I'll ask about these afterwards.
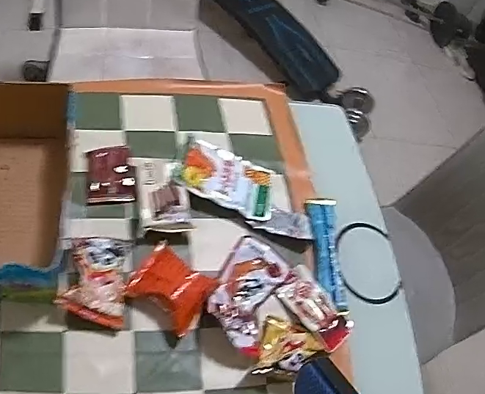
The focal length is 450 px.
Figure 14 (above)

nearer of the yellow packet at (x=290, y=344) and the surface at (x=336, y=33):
yellow packet at (x=290, y=344)
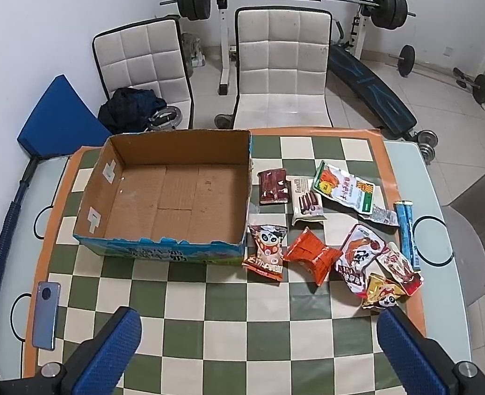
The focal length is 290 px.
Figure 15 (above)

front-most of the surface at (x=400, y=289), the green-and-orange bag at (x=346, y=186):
surface at (x=400, y=289)
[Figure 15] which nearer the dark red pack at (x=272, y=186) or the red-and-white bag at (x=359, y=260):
red-and-white bag
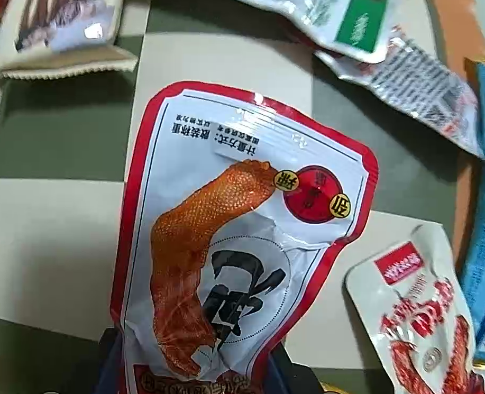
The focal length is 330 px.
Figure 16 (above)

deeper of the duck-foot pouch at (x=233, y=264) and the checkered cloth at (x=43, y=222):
checkered cloth
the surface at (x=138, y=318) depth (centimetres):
9.4
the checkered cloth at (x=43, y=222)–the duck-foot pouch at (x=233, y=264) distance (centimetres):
9.5
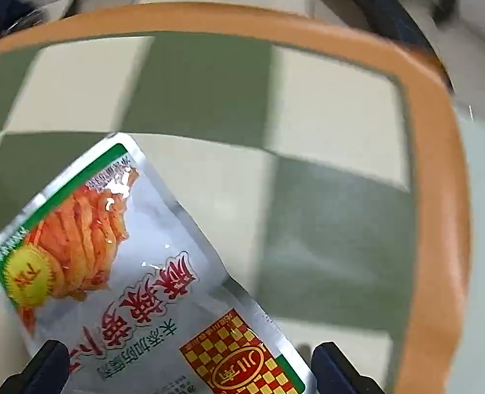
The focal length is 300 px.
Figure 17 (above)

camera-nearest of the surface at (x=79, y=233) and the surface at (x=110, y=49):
surface at (x=79, y=233)
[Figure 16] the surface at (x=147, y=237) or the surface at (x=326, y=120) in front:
surface at (x=147, y=237)
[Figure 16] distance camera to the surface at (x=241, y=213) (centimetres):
9.2
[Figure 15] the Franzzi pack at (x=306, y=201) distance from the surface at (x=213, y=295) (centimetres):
24.9
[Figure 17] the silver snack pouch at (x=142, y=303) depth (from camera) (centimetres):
11.1
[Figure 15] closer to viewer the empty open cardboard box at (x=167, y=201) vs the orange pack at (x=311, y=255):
orange pack
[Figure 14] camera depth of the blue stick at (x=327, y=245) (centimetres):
57.8
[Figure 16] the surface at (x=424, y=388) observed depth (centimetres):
13.0
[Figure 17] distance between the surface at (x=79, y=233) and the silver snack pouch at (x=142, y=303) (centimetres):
4.2
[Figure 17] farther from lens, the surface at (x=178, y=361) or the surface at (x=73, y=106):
surface at (x=73, y=106)
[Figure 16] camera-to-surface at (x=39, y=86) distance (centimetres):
13.2
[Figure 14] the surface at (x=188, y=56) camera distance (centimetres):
113.8
